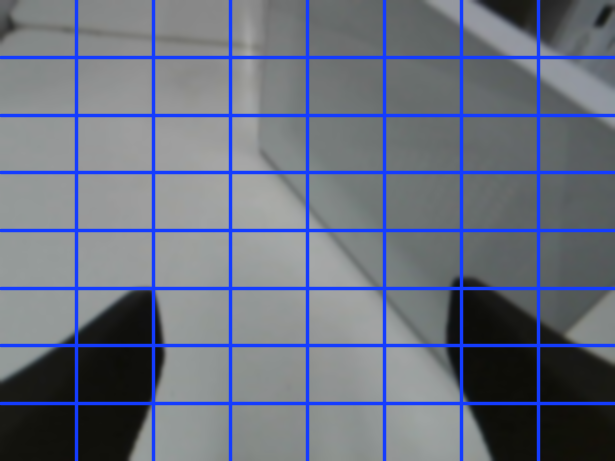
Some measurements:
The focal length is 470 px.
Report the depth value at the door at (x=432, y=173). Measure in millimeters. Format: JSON {"result_mm": 325}
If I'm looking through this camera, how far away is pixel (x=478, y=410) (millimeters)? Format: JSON {"result_mm": 105}
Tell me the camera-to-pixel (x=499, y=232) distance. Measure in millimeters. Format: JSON {"result_mm": 293}
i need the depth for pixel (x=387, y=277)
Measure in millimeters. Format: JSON {"result_mm": 422}
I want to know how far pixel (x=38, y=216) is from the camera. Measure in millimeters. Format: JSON {"result_mm": 468}
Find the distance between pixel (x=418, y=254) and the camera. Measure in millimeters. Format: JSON {"result_mm": 369}
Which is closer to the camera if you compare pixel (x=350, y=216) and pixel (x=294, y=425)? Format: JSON {"result": "pixel (x=294, y=425)"}
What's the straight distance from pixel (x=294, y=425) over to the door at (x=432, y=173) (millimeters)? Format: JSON {"result_mm": 213}
